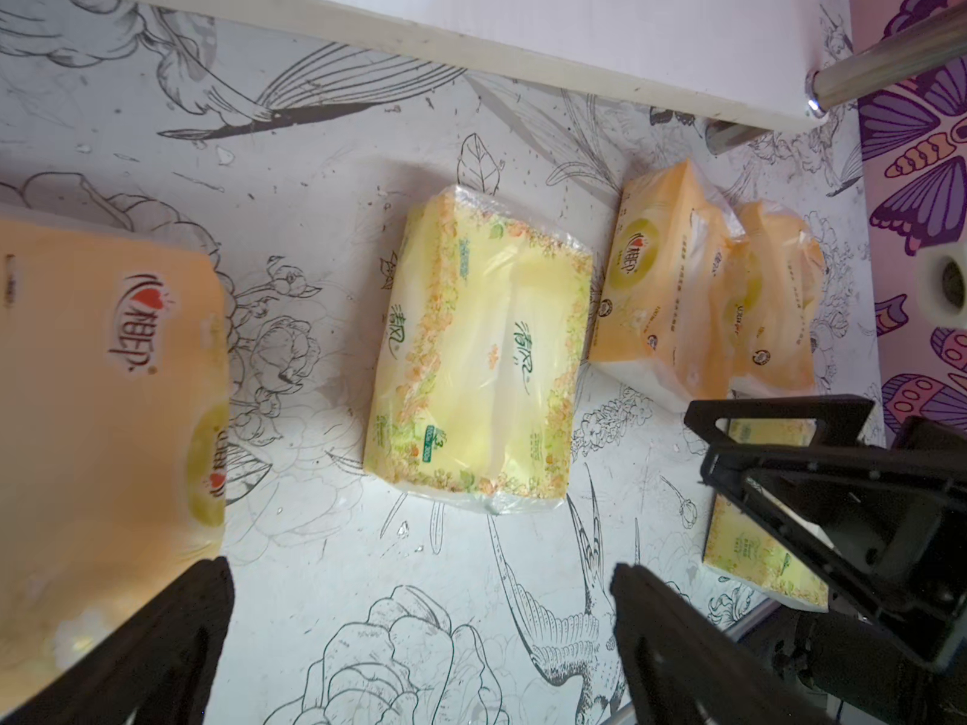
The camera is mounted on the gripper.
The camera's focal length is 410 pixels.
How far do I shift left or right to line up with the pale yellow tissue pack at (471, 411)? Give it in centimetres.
Right 2.1 cm

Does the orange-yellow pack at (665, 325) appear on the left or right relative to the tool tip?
Right

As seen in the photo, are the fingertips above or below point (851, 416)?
Below

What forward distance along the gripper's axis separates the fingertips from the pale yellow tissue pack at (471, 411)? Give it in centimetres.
8.9 cm

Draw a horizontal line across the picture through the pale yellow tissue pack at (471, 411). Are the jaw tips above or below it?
Below

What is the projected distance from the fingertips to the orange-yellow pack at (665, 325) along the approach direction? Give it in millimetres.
165 mm

